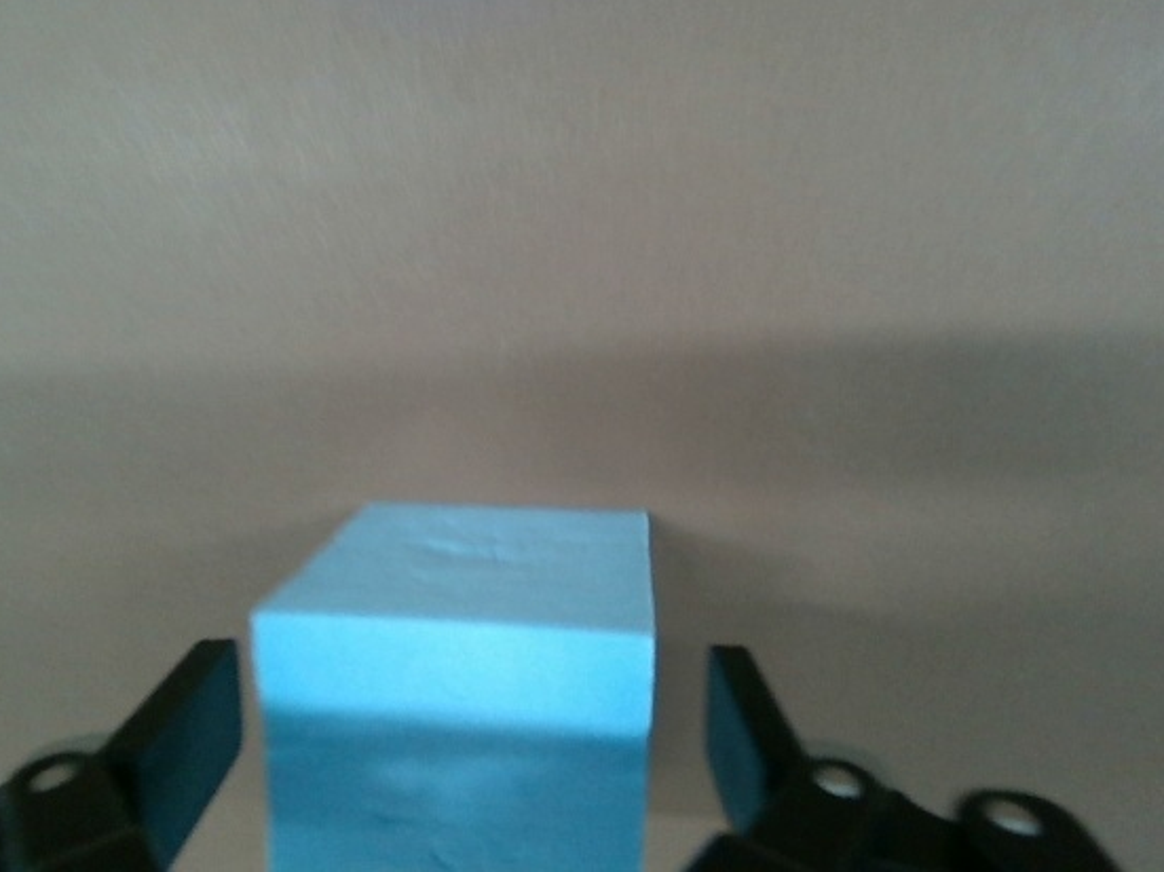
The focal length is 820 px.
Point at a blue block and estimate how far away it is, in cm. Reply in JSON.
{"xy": [453, 661], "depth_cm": 12.3}
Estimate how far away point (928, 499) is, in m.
0.17
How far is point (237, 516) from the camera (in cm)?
18.7
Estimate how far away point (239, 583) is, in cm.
18.9
